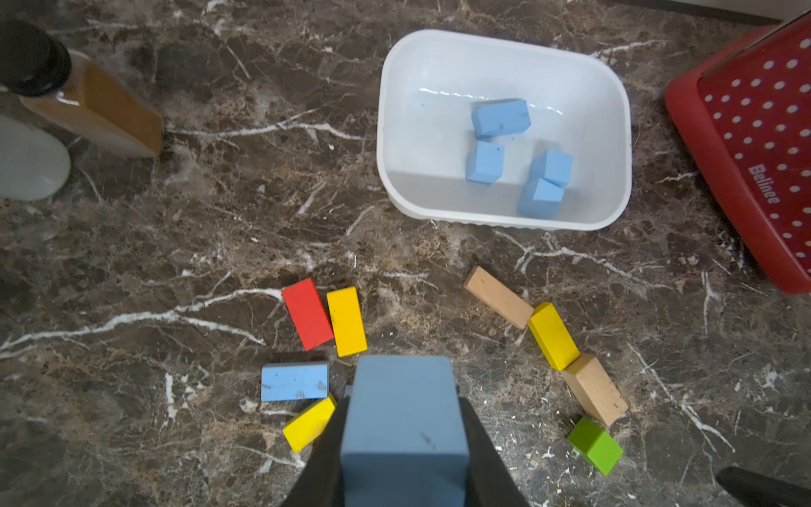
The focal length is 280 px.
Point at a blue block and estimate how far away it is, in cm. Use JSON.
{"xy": [499, 118], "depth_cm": 31.3}
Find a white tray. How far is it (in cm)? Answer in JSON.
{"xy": [446, 71], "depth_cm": 29.6}
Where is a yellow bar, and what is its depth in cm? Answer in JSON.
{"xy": [342, 300], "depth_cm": 27.9}
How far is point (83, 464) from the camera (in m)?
0.25
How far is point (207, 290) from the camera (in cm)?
27.8
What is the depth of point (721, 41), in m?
0.38
